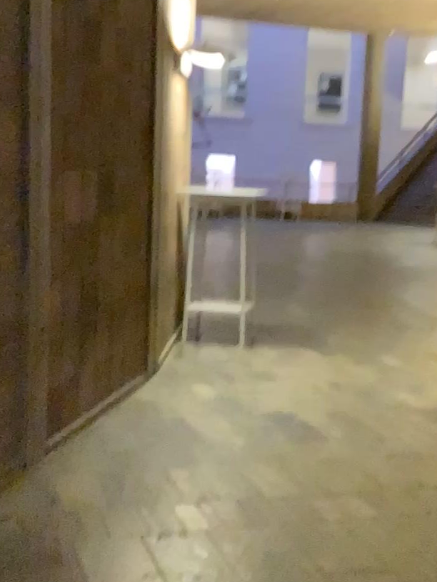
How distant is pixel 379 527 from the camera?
3.95m

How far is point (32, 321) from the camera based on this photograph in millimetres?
4466

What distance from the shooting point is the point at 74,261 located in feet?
15.9

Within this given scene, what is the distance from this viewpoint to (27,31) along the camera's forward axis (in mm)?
4262

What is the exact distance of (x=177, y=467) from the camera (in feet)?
14.8

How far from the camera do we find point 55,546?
3641 millimetres

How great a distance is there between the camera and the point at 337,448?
189 inches

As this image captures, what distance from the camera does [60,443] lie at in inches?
187

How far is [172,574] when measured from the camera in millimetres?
3461
